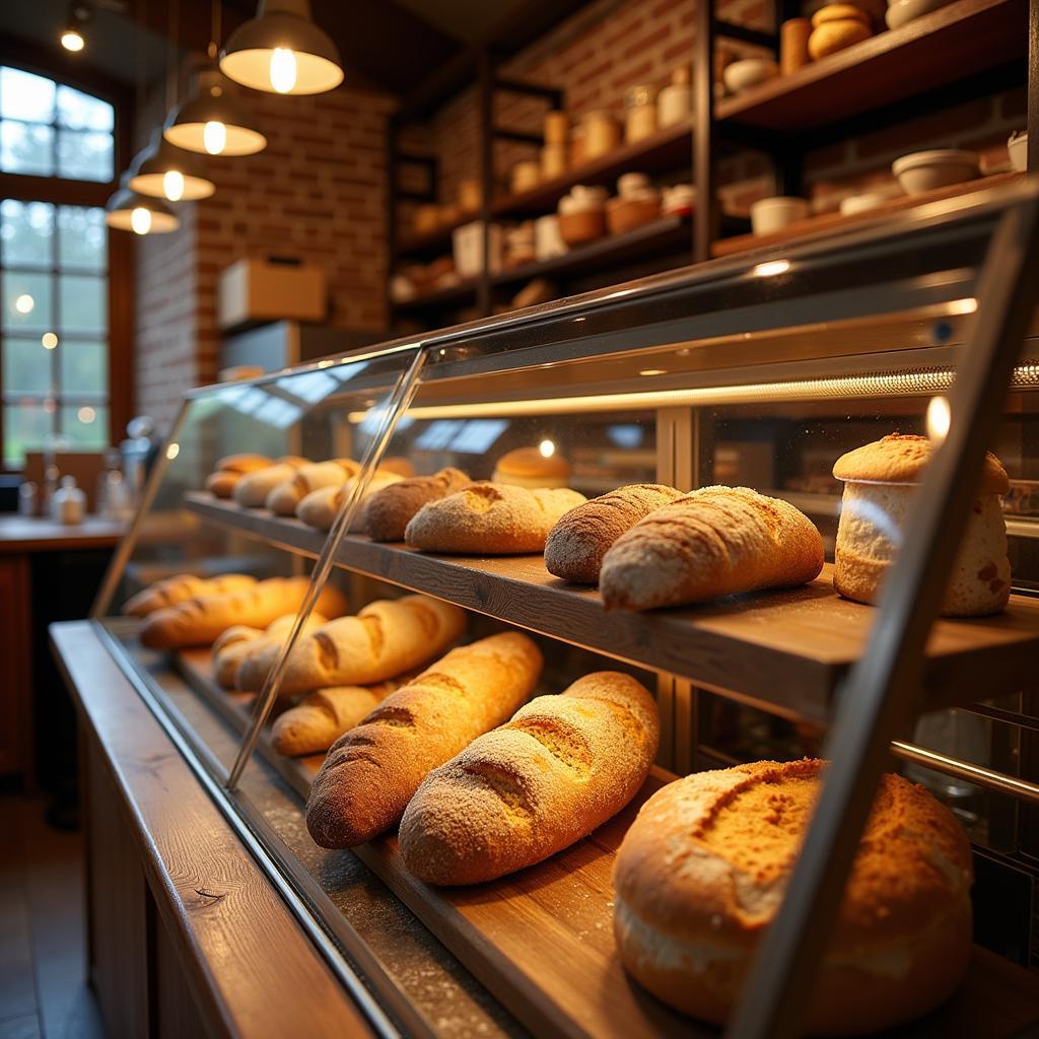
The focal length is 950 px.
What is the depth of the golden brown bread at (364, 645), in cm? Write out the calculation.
Endpoints: (245, 691), (463, 611)
Actual size ≈ 40.0 cm
Size in pixels = √((463 - 245)² + (691 - 611)²) = 232 px
Depth = focal length × actual size / size in pixels = 950 × 40.0 / 232 = 163.8 cm
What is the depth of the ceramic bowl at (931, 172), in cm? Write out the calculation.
Endpoints: (895, 180), (978, 157)
Actual size ≈ 20.3 cm
Size in pixels = √((978 - 895)² + (180 - 157)²) = 86 px
Depth = focal length × actual size / size in pixels = 950 × 20.3 / 86 = 224.2 cm
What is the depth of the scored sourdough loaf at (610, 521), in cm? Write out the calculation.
Endpoints: (656, 483), (562, 580)
Actual size ≈ 13.7 cm
Size in pixels = √((656 - 562)² + (580 - 483)²) = 135 px
Depth = focal length × actual size / size in pixels = 950 × 13.7 / 135 = 96.4 cm
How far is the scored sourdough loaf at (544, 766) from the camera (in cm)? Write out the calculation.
Endpoints: (406, 869), (654, 697)
Actual size ≈ 32.7 cm
Size in pixels = √((654 - 406)² + (869 - 697)²) = 302 px
Depth = focal length × actual size / size in pixels = 950 × 32.7 / 302 = 102.9 cm
